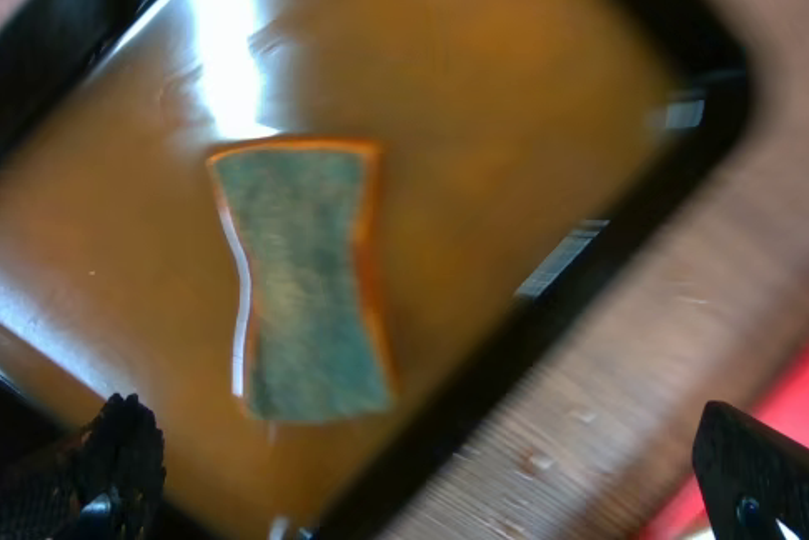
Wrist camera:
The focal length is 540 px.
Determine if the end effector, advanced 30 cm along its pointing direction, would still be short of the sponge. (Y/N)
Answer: N
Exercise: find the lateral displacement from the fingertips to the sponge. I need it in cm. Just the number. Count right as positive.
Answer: -4.9
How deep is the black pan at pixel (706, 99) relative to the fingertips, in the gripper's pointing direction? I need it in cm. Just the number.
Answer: 17.1
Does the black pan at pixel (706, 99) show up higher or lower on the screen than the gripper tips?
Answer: higher
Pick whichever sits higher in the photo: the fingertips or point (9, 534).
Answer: the fingertips
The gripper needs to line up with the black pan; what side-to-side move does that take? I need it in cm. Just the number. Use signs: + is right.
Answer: 12.4
